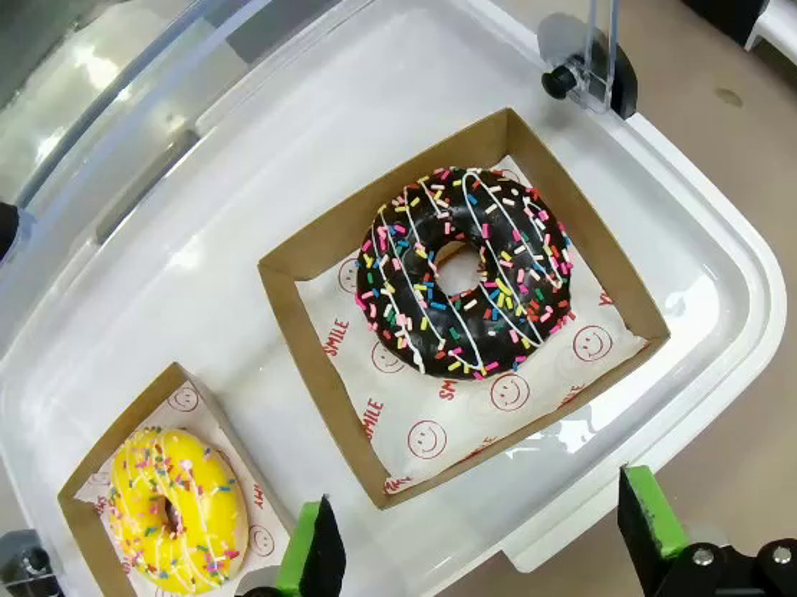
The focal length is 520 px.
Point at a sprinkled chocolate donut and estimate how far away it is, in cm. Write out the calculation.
Location: (474, 335)
Endpoints: (358, 272), (569, 272)
Size in the image = 569 − 358 = 211 px
Physical size ≈ 9.0 cm
Depth = focal length × physical size / size in the image = 520 × 9.0 / 211 = 22.2 cm
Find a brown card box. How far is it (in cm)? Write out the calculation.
Location: (331, 238)
Endpoints: (311, 391), (600, 221)
Size in the image = √((600 − 311)² + (391 − 221)²) = 335 px
Physical size ≈ 14.8 cm
Depth = focal length × physical size / size in the image = 520 × 14.8 / 335 = 23.0 cm
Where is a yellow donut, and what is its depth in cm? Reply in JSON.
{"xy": [193, 551], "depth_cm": 21.5}
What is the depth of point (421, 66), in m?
0.27
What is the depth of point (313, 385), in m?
0.23
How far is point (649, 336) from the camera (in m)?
0.21
